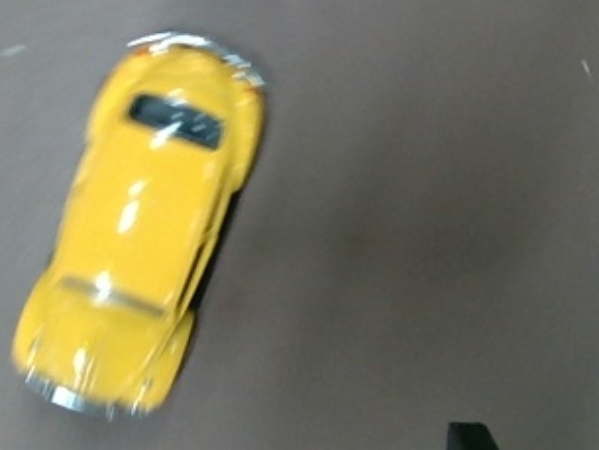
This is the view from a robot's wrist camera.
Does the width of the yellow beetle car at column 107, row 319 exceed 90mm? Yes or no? No
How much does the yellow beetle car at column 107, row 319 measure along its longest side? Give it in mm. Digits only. 111
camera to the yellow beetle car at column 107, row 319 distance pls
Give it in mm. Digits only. 199
